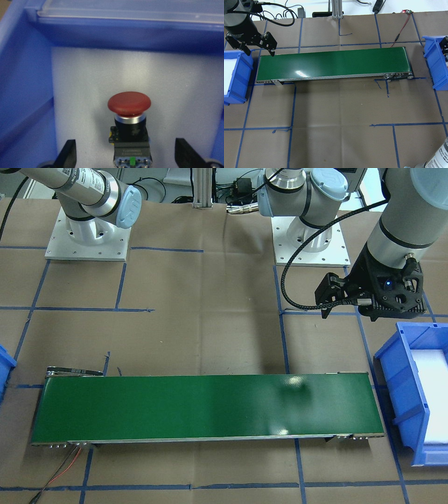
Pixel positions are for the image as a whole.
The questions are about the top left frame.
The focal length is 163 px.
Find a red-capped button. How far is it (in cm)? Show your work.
Pixel: (129, 104)
Edge pixels: (107, 104), (150, 104)
Size in pixels = 150 − 107 = 43 px
Real size ≈ 4.0 cm
Distance = focal length × real size / size in pixels = 163 × 4.0 / 43 = 15.2 cm
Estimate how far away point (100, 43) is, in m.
0.150
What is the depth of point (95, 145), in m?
0.188
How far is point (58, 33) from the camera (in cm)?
13.6
